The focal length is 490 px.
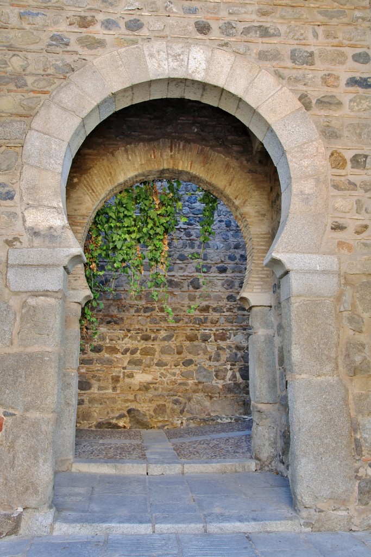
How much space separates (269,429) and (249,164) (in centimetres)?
282

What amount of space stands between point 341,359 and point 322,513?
108cm

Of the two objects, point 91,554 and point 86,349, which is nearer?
point 91,554

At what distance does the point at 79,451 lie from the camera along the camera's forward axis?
5.73 metres

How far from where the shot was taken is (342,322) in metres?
3.72

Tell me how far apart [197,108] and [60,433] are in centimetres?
377

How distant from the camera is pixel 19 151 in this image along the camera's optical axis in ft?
12.2

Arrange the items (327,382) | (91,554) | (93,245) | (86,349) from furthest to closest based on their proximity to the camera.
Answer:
(86,349), (93,245), (327,382), (91,554)

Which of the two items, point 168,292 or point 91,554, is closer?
point 91,554

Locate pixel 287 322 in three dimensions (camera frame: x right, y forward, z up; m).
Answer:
(0.77, 3.77, -0.34)

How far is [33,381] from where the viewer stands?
3381 mm

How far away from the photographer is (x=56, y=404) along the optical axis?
340cm

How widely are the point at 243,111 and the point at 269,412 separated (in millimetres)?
2897

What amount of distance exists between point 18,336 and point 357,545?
2.64 meters

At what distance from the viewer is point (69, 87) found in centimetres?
382

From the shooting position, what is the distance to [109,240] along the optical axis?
5867 mm

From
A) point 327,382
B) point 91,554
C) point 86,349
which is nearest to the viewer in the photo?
point 91,554

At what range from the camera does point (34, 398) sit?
3.36m

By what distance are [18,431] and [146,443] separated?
343 cm

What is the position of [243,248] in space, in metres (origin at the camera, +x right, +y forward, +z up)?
(1.02, 8.72, 0.52)

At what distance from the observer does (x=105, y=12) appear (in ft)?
13.1

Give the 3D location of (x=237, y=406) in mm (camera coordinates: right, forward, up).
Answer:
(863, 8188, -2109)
